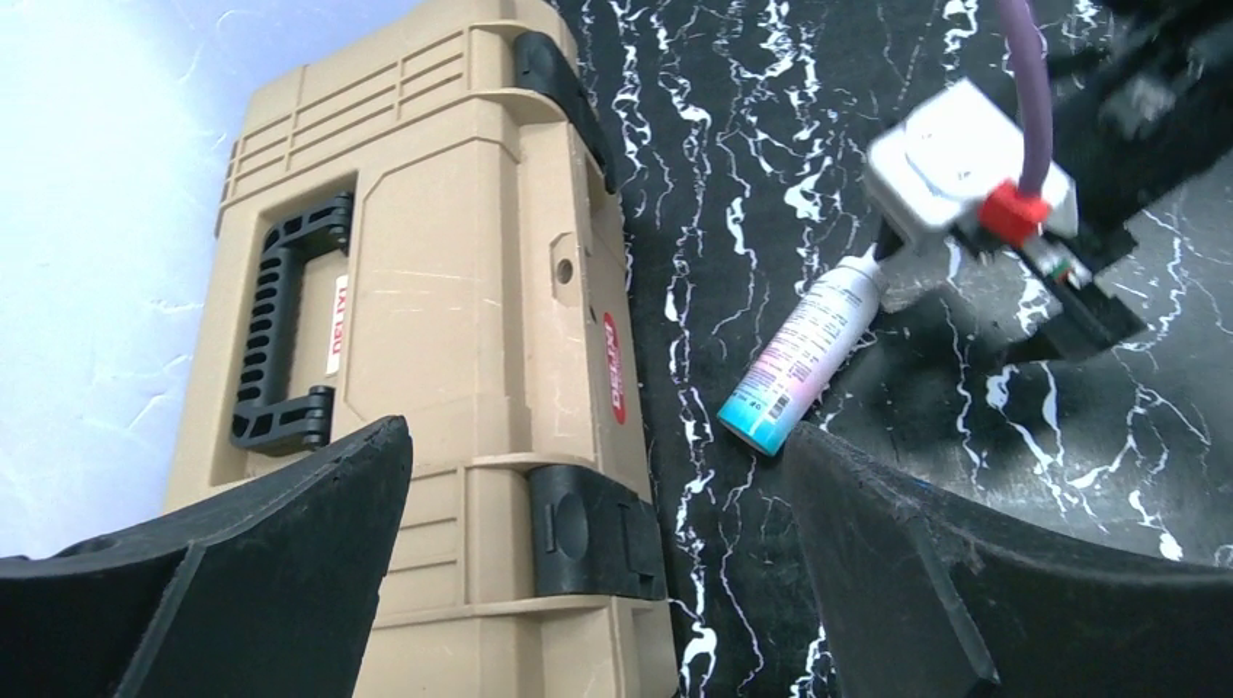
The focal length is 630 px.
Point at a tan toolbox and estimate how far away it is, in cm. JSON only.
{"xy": [418, 298], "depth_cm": 29.4}
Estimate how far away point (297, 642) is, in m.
0.10
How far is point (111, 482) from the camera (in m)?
0.33
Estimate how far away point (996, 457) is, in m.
0.37
